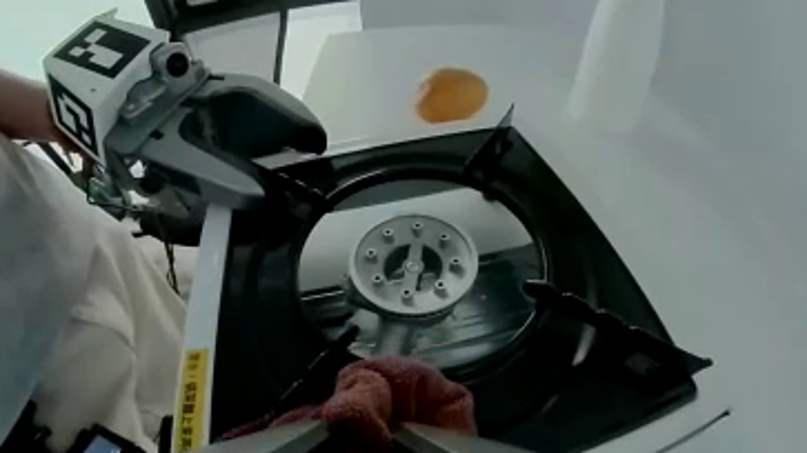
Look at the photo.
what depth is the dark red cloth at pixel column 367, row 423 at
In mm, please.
around 96 mm
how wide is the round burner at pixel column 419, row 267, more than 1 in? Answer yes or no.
yes
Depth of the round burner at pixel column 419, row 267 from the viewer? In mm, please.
around 183 mm
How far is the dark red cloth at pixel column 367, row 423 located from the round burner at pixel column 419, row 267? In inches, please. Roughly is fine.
around 4 in
